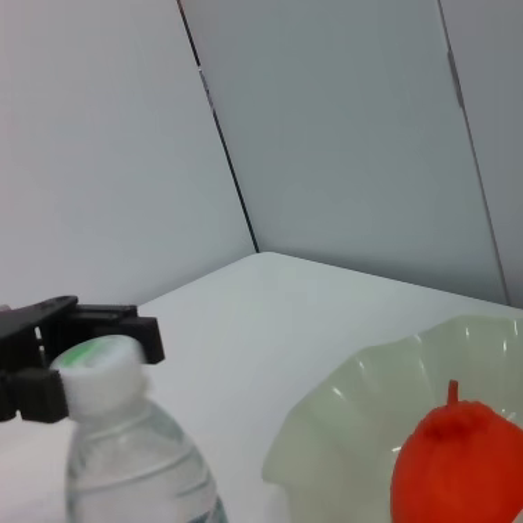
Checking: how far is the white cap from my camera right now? approximately 320 mm
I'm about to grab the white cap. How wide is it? approximately 31 mm
